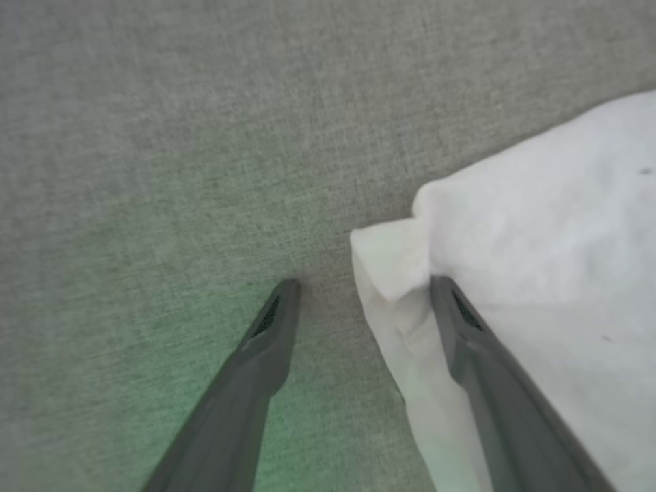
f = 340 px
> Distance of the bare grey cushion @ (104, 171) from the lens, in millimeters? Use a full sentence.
From where the picture was taken, the bare grey cushion @ (104, 171) is about 98 mm away.
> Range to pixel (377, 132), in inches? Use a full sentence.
The camera sees pixel (377, 132) at a depth of 4 in.
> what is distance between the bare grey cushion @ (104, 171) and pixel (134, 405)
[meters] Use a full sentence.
The straight-line distance between the bare grey cushion @ (104, 171) and pixel (134, 405) is 0.07 m.
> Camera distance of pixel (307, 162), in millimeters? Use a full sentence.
The distance between the lens and pixel (307, 162) is 98 mm.
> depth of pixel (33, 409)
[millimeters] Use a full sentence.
Pixel (33, 409) has a depth from the camera of 106 mm.
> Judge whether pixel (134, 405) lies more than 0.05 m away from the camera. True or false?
true
